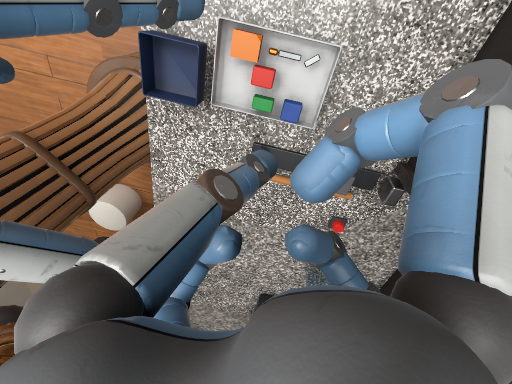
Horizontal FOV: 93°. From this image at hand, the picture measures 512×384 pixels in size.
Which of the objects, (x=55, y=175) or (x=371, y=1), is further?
(x=55, y=175)

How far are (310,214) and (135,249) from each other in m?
0.760

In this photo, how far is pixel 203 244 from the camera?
0.265ft

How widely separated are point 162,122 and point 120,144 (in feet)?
1.997

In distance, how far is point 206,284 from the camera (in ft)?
3.601

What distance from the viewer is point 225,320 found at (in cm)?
126.4

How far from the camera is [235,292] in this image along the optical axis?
1.104 meters

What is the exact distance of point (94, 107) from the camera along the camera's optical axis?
111.1cm

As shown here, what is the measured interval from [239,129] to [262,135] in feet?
0.210

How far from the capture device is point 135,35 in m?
1.375

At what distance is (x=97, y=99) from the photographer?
1120mm

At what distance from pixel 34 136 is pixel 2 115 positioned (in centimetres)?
144.1

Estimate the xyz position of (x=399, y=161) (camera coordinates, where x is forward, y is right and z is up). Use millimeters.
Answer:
(647, 381, 81)

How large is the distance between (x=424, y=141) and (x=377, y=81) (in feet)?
1.880

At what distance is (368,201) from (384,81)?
33.7cm

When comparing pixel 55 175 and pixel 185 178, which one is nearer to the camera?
pixel 185 178

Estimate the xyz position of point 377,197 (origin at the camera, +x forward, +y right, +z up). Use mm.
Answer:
(720, 359, -16)

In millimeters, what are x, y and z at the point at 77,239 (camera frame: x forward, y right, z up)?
(119, -88, -23)

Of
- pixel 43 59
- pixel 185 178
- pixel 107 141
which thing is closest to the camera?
pixel 185 178

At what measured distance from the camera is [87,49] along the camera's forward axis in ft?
4.764

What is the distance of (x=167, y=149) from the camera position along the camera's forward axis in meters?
0.720

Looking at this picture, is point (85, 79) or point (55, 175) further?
point (85, 79)

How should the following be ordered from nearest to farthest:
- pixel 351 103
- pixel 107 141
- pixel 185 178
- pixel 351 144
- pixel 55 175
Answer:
1. pixel 351 144
2. pixel 351 103
3. pixel 185 178
4. pixel 55 175
5. pixel 107 141
